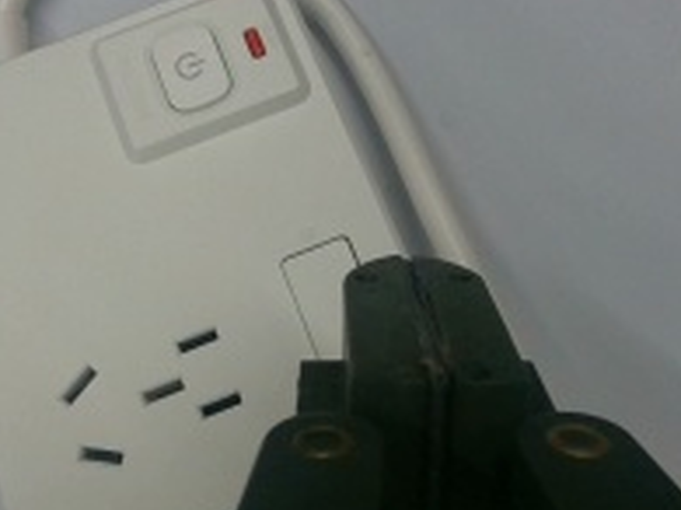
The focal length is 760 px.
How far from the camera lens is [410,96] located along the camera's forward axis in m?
0.178

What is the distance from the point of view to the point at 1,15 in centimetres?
17.8

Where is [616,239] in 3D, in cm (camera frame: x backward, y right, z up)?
(-16.7, 6.1, 0.3)

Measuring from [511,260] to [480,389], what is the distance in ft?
0.317

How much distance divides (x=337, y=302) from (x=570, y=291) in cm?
5.6

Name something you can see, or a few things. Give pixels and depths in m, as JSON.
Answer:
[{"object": "power strip", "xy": [110, 312], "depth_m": 0.141}]

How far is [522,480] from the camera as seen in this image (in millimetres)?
69

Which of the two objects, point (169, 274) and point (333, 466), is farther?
point (169, 274)

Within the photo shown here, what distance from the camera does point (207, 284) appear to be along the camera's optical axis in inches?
5.57

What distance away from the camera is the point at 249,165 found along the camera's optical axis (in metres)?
0.147

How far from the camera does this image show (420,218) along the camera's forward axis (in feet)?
0.535

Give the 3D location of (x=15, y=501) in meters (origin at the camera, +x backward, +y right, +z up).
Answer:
(-0.134, -0.058, -0.044)

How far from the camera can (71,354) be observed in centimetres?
14.0

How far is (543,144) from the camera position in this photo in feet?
0.571

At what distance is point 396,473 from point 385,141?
0.104m

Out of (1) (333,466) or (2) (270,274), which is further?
(2) (270,274)

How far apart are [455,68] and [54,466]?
0.122 m
